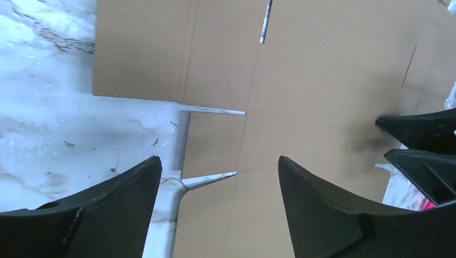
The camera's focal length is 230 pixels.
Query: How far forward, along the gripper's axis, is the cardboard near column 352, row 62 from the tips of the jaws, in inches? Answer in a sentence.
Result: Along where the gripper points, the separation between its tips and the cardboard near column 352, row 62 is 5.8 in.
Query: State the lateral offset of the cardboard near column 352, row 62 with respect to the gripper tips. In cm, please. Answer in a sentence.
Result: Lining my fingers up with the cardboard near column 352, row 62 takes a sideways move of 14.8 cm right.
